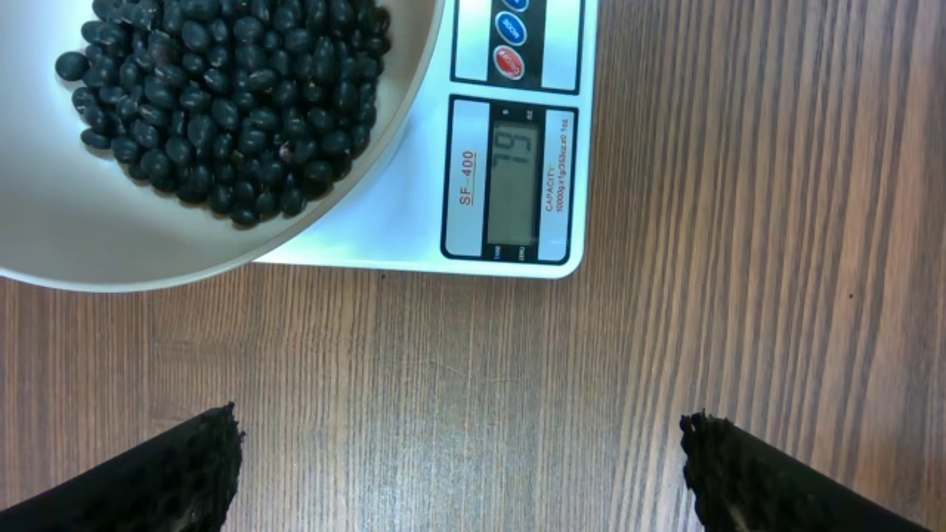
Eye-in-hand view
Operator: Judging by the image, how wide do you think the display is (centimeters)?
Robot: 2.0 cm
Operator: Between the white bowl and the display, which is further from where the shot was taken?
Robot: The display
Operator: What does the display measure lengthwise (centimeters)?
Robot: 5.1 cm
